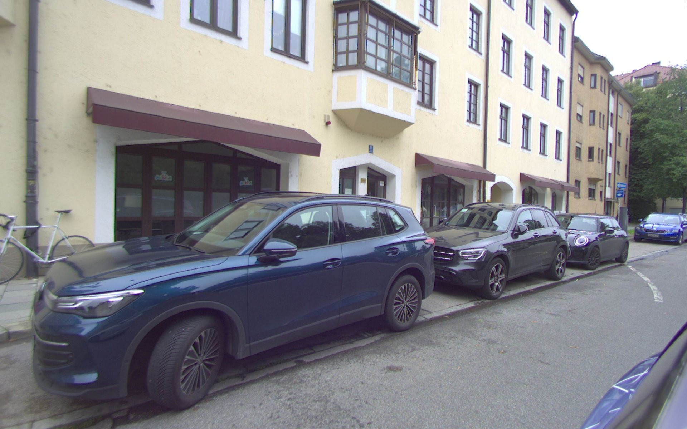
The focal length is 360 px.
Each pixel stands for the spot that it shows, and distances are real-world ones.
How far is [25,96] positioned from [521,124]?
20.5m

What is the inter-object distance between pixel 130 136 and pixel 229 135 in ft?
6.07

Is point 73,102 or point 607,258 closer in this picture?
point 73,102

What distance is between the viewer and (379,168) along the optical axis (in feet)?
40.0

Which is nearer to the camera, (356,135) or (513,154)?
(356,135)

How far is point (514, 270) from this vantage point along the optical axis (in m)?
6.52

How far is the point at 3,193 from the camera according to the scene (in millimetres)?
5784

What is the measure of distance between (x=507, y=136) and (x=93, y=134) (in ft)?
59.7

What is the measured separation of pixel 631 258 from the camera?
1151cm

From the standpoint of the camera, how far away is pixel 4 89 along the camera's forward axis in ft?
18.9

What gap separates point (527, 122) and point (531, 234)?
1638 centimetres

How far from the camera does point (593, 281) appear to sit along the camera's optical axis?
756 centimetres

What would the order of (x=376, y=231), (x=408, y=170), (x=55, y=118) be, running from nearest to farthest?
(x=376, y=231), (x=55, y=118), (x=408, y=170)

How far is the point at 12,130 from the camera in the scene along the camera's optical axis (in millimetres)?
5815

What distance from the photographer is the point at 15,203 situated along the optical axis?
19.3ft

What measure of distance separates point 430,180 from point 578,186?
1465cm

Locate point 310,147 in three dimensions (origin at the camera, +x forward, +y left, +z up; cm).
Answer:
(890, 71, 152)

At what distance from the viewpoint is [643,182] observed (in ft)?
144

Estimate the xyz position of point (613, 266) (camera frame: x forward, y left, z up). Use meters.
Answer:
(9.83, -7.60, -1.48)

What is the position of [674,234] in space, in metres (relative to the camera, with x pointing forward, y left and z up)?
(16.66, -15.73, -1.08)

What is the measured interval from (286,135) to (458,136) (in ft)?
30.5

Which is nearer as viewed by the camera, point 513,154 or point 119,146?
point 119,146

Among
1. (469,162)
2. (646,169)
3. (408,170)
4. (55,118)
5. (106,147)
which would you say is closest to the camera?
(55,118)
